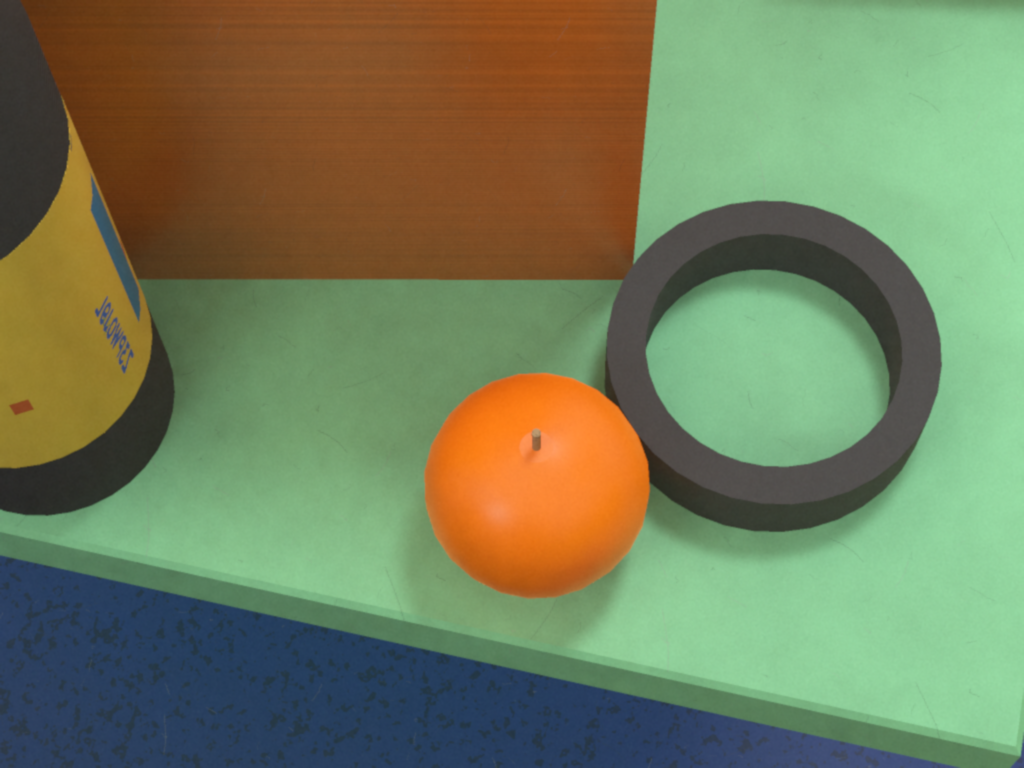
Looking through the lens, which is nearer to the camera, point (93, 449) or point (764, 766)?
point (93, 449)

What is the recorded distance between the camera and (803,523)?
1.948 ft

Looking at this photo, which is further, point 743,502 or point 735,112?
point 735,112

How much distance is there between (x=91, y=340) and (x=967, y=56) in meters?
0.309

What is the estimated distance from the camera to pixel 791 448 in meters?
0.609

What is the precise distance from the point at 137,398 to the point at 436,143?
11.4 centimetres

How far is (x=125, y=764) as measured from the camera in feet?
4.882

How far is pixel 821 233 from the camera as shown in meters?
0.611

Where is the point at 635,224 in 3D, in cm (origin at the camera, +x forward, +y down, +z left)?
(59.9, -4.8, -3.7)

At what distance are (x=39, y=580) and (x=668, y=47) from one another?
1.007 meters

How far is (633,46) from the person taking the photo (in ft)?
1.678

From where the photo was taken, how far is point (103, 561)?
1.994 feet

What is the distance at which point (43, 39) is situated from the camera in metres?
0.511

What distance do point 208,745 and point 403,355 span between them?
36.71 inches

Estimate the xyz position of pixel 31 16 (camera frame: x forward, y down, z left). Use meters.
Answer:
(0.502, -0.092, 0.120)

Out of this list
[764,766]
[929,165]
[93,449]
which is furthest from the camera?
[764,766]

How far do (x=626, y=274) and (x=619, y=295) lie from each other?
0.027 m

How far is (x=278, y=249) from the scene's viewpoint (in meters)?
0.616

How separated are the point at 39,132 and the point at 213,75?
0.079 metres

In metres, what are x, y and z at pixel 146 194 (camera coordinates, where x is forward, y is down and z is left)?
(0.585, -0.055, 0.106)

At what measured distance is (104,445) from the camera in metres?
0.578

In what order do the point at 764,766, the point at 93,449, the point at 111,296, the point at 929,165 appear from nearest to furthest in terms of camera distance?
the point at 111,296 < the point at 93,449 < the point at 929,165 < the point at 764,766
